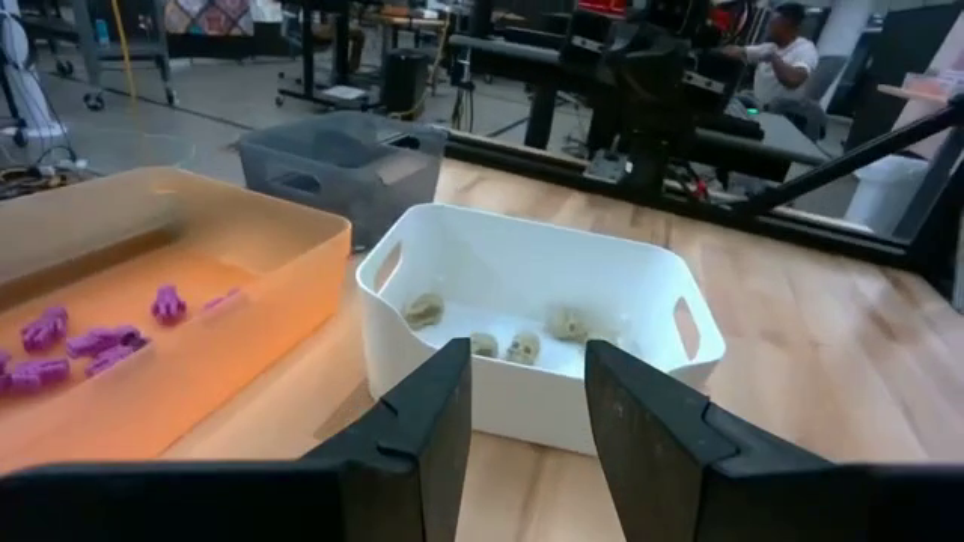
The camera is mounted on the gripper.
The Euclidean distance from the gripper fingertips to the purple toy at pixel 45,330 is 32.0 centimeters.
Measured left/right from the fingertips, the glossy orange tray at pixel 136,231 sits 28.7 centimeters to the left.
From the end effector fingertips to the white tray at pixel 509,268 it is 26.1 centimeters.
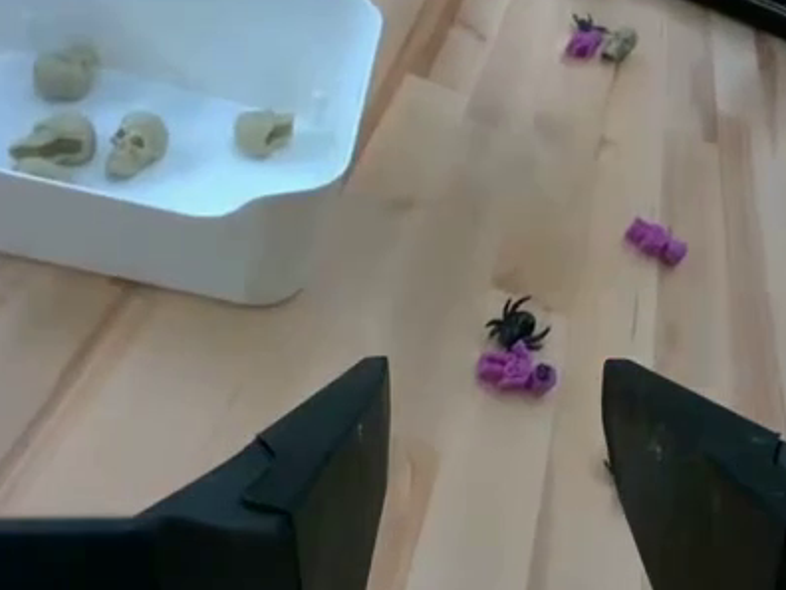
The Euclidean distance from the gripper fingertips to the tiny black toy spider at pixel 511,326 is 19.2 centimeters.
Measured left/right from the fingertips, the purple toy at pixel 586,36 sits 9.9 centimeters to the right.
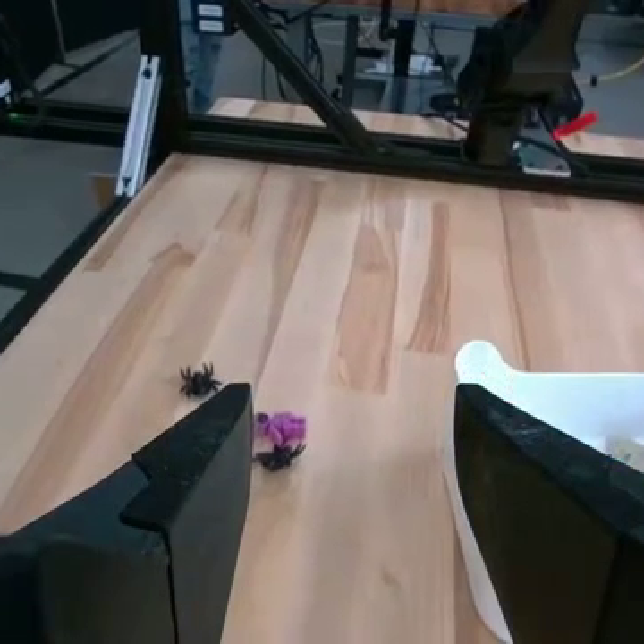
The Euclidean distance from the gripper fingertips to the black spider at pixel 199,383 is 29.9 centimeters.
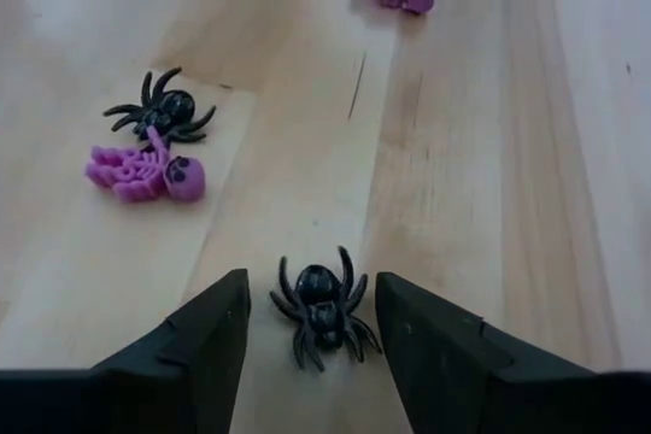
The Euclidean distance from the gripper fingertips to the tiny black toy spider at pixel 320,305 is 0.5 centimeters.
